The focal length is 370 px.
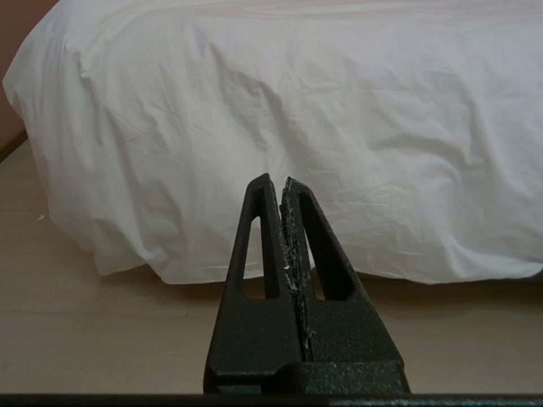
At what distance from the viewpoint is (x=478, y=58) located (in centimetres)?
61.6

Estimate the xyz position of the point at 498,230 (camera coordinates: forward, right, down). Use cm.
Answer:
(65.0, 39.4, 4.7)

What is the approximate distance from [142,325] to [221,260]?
1.011 ft

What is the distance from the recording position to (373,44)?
0.62 m

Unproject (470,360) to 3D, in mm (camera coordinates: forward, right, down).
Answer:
(817, 438, 347)

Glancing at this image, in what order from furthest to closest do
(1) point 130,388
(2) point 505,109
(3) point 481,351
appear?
(3) point 481,351 → (1) point 130,388 → (2) point 505,109

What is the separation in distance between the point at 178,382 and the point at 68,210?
410mm

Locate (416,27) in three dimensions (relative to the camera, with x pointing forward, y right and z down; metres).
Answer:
(0.652, 0.255, -0.309)

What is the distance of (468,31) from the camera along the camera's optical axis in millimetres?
654

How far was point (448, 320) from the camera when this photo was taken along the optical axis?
88.3 cm

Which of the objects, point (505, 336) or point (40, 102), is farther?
point (505, 336)

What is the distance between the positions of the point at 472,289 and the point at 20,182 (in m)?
1.48

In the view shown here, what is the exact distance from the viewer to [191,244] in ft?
2.19

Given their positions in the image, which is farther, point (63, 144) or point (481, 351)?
point (481, 351)

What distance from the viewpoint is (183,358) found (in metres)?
0.77

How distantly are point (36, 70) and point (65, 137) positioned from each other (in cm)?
13.8

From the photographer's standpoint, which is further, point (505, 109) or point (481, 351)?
point (481, 351)

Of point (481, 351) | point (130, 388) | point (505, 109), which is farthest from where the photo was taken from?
point (481, 351)

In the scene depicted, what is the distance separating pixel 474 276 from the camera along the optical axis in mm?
679

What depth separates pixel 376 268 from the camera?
713mm

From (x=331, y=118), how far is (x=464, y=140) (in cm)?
22.2

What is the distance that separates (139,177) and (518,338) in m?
0.91

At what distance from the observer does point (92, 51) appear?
2.034 ft
